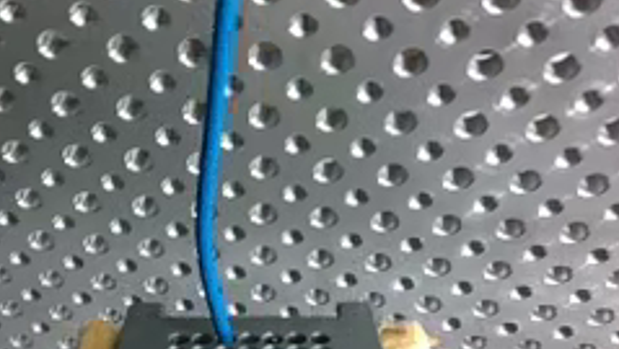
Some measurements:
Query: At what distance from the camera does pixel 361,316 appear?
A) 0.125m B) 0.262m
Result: A)
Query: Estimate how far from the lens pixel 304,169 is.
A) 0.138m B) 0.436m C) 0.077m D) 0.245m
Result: D)
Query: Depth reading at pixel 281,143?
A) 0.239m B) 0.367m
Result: A)
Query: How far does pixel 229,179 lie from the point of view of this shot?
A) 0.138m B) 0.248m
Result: B)
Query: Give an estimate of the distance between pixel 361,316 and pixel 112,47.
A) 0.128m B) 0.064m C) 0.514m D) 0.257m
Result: A)
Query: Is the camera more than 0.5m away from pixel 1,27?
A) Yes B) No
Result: B)
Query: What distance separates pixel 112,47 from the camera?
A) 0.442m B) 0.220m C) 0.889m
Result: B)
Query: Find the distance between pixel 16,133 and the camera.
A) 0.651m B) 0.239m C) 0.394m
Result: B)
